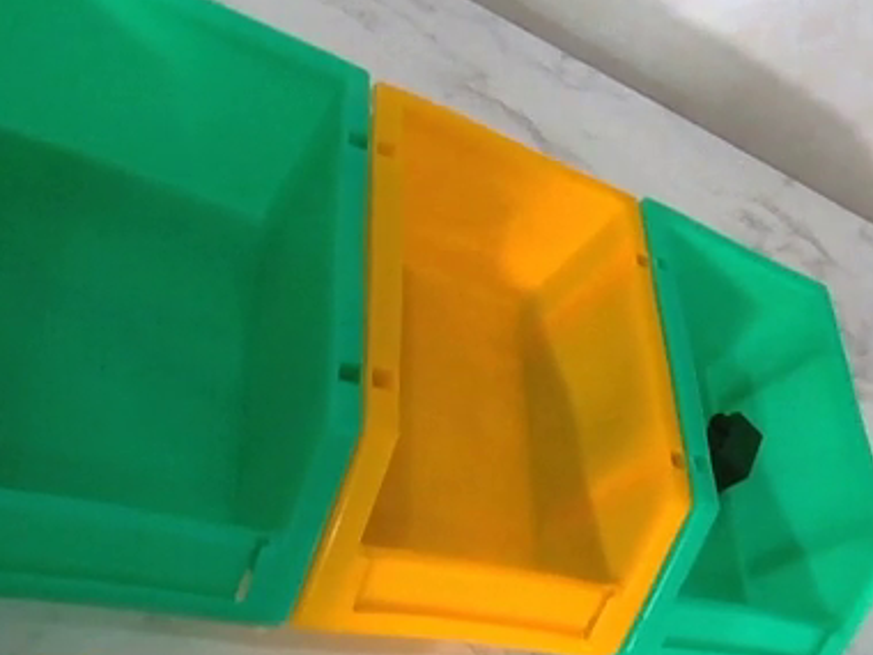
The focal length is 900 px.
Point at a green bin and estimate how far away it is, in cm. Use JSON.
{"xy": [97, 230], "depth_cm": 30.6}
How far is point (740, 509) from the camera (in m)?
0.44
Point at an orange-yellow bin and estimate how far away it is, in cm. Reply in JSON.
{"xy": [511, 504], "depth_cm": 36.1}
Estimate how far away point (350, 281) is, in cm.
26.3
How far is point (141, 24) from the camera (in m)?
0.27
